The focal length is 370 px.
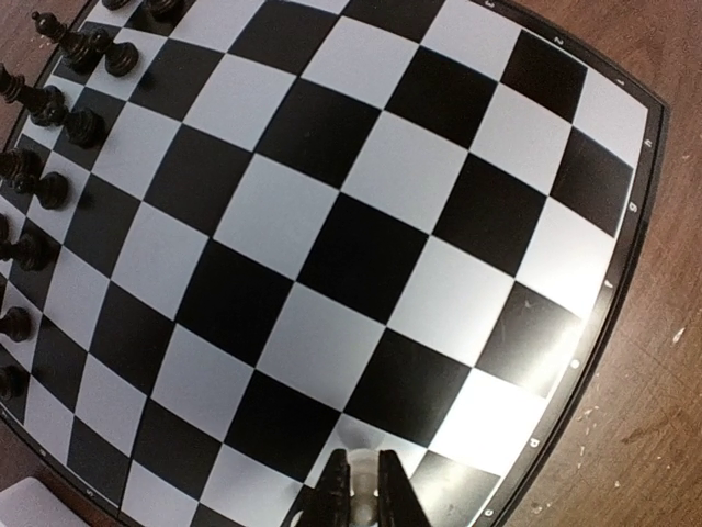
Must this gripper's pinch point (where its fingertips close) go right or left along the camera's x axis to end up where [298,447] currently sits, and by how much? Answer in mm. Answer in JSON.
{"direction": "left", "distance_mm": 22}

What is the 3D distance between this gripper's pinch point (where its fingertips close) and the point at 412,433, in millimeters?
25

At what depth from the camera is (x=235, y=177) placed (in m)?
0.115

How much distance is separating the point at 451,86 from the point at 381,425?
117 millimetres

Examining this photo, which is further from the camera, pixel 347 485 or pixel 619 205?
pixel 619 205

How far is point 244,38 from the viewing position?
0.116 meters

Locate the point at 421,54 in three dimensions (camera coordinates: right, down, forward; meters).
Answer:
(0.021, -0.078, 0.115)

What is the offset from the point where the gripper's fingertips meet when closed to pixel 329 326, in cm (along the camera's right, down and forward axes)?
(-1.1, -3.7, 2.1)

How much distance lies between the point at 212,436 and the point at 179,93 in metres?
0.125

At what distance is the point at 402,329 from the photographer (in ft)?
0.372

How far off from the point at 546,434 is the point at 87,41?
0.248 metres

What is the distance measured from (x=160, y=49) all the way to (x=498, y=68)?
5.23 inches

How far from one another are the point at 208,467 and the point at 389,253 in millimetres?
100

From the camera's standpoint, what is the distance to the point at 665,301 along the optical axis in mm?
129

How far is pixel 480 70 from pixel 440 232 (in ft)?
0.205

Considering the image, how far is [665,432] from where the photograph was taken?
0.128 metres

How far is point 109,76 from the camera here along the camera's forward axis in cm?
11.6

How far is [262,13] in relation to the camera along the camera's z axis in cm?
11.6

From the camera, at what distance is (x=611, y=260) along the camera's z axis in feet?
0.370

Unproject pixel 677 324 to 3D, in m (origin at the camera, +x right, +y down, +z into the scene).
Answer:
(0.148, 0.024, 0.129)

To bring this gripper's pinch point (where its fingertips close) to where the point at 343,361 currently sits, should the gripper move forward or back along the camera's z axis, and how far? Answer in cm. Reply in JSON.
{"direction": "forward", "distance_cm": 2.0}

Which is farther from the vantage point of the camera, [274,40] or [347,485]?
[274,40]

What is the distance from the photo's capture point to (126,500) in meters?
0.115

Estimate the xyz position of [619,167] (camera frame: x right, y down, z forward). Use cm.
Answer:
(9.8, -4.1, 11.3)
